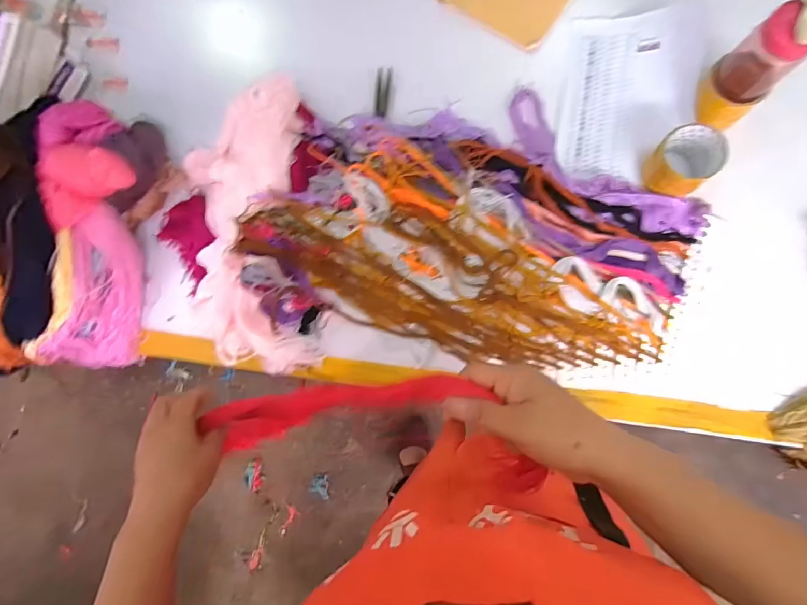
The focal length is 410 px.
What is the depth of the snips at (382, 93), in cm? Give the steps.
Edge pixels: (387, 68), (381, 118)
True size ≈ 8.8 cm
Apparent size = sqrt((387 - 381)^2 + (118 - 68)^2) = 50 px
Distance from the camera = focal length * true size / apparent size = 410 * 8.8 / 50 = 72.2 cm
